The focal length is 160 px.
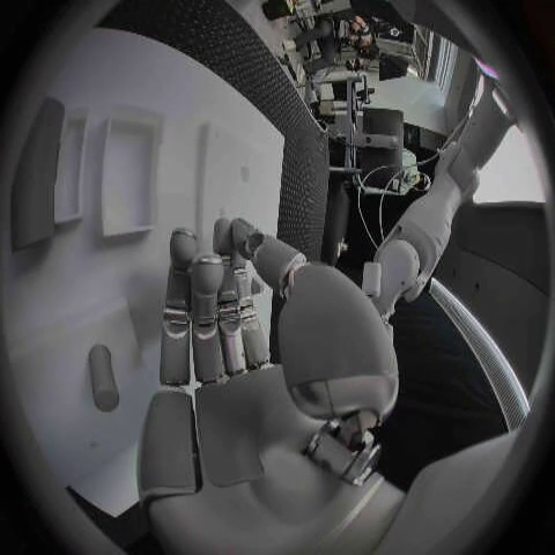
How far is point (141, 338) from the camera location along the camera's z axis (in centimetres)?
10.3

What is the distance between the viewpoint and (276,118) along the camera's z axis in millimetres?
212

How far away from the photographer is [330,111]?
3.068ft

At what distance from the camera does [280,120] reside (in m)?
0.221

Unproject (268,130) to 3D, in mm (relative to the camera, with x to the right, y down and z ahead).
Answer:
(-7, -180, 198)

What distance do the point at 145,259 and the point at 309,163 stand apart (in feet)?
1.316

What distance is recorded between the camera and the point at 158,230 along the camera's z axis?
0.349ft

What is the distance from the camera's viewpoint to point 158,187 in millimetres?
97

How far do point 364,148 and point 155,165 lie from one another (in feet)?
4.326

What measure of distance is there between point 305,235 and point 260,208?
236 millimetres

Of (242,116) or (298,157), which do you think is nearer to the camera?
(242,116)

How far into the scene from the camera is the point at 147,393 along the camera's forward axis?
0.108m

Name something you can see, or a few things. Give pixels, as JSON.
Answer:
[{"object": "small peg", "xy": [103, 377]}]

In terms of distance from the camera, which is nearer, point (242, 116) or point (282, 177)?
point (242, 116)

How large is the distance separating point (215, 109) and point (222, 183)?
0.067 m

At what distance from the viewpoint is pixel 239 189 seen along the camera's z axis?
17.2 cm

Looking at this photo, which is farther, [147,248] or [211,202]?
[211,202]

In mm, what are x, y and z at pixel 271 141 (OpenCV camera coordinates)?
(-4, -169, 209)
